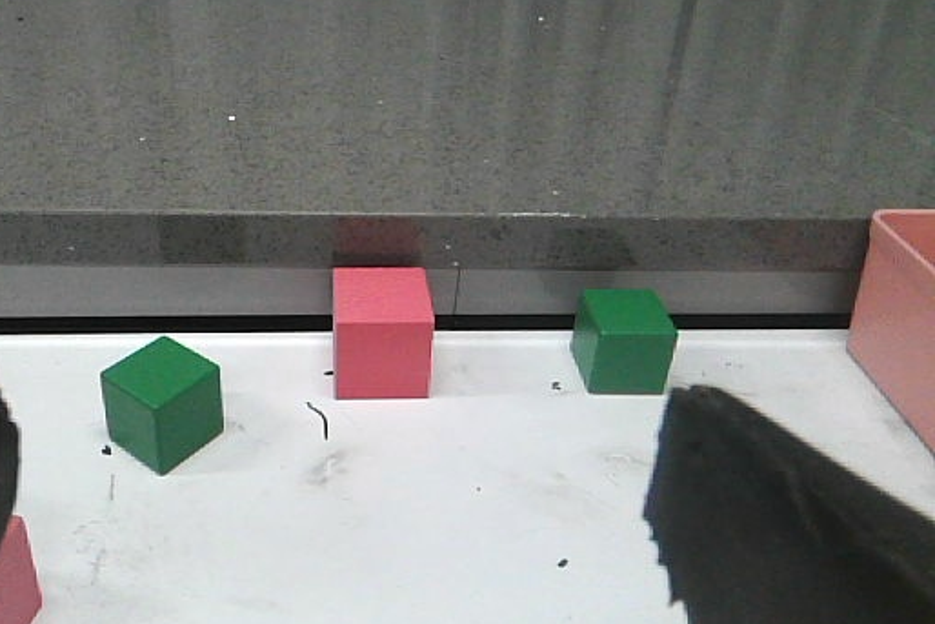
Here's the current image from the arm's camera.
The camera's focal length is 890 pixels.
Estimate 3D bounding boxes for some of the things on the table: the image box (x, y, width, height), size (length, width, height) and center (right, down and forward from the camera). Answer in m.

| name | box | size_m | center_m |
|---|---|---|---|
| green block | [102, 337, 122, 138] | [0.049, 0.048, 0.049] | [-0.172, 0.057, 0.497] |

